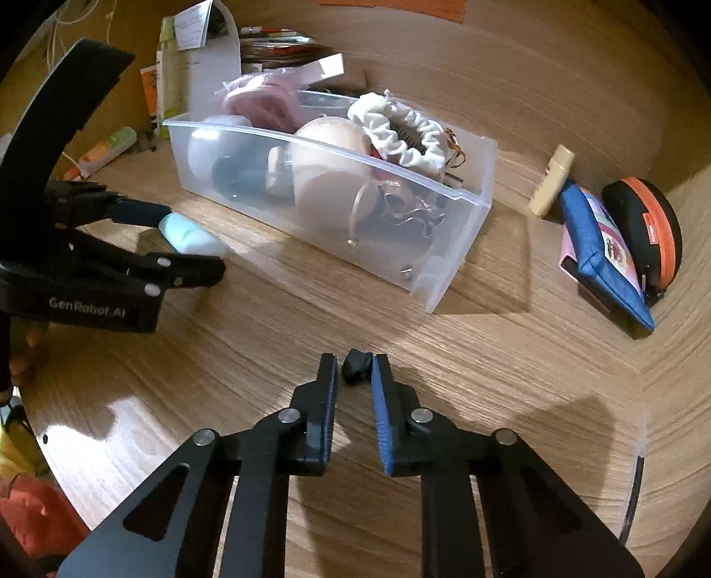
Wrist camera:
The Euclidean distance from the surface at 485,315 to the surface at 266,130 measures 7.0 inches.
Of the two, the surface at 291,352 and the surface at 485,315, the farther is the surface at 485,315.
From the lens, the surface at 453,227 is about 4.7 inches away.
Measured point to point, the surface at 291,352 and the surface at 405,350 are 2.3 inches apart.
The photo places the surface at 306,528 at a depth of 3.1 inches.
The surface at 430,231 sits 5.0 inches from the camera.
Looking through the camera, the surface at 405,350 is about 5.6 inches away.
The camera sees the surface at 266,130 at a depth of 5.2 inches.
